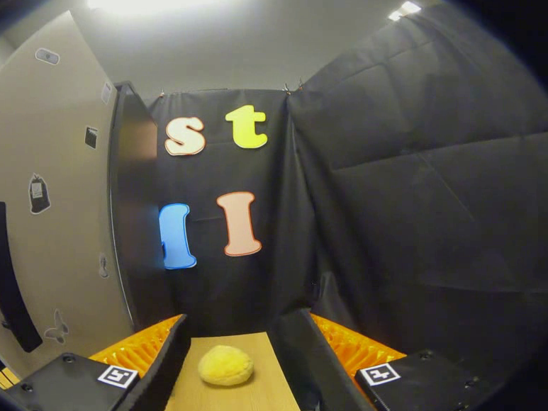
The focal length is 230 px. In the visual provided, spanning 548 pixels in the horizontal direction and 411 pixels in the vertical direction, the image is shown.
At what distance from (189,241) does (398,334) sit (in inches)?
33.30

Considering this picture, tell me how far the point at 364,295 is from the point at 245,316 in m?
0.52

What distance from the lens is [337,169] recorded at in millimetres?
761

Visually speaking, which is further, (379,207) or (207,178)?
(207,178)

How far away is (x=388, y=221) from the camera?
57.5cm

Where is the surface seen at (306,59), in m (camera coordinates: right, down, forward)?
(0.231, -0.997, 1.084)

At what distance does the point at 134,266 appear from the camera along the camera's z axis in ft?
1.27

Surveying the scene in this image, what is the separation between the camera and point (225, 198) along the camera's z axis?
917 mm

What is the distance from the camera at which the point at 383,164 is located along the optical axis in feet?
1.93

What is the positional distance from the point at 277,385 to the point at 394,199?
0.66 meters

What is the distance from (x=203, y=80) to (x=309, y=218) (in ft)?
3.29

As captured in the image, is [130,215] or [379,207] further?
[379,207]

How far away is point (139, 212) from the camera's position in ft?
1.52

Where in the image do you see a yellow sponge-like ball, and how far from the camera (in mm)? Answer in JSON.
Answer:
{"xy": [225, 364], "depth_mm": 437}

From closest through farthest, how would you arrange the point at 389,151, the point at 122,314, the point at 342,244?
the point at 122,314, the point at 389,151, the point at 342,244

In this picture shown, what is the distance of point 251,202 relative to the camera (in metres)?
0.94

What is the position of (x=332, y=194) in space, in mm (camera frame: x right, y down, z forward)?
(212, -47, 800)

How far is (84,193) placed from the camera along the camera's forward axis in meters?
0.28
